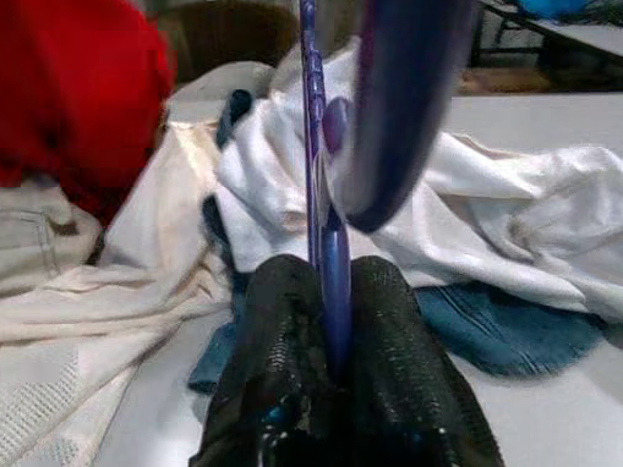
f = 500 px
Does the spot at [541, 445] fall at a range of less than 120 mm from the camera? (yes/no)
no

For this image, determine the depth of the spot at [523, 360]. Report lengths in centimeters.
28.6

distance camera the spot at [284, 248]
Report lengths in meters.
0.285

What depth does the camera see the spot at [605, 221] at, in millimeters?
306

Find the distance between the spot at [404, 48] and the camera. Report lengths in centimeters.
4.9

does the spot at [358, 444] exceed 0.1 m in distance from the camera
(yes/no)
no

